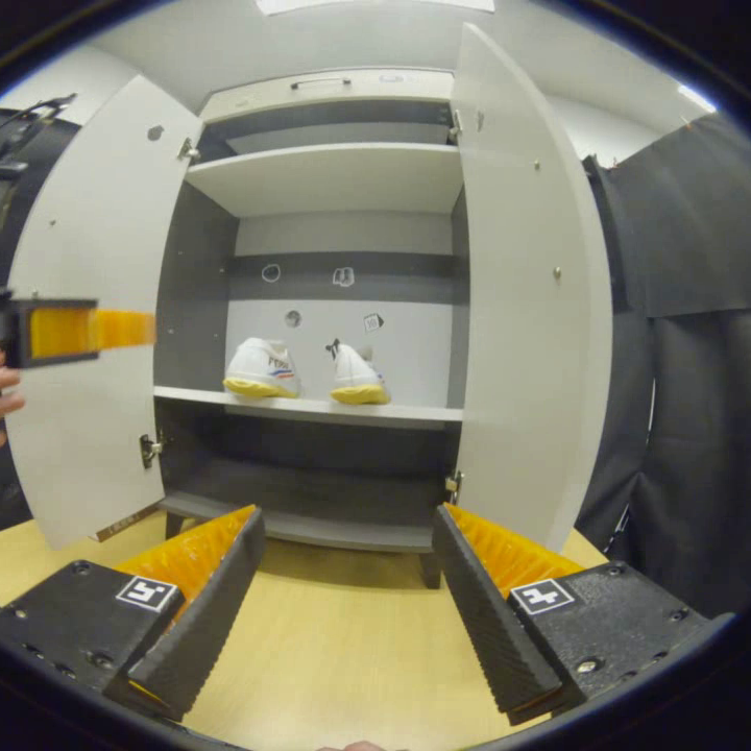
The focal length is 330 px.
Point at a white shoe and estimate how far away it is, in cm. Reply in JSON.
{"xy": [259, 373], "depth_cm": 41.5}
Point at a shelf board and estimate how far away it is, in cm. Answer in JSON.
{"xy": [338, 175], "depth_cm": 48.4}
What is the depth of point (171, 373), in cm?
50.6
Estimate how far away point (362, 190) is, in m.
0.536
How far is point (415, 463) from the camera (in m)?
0.642
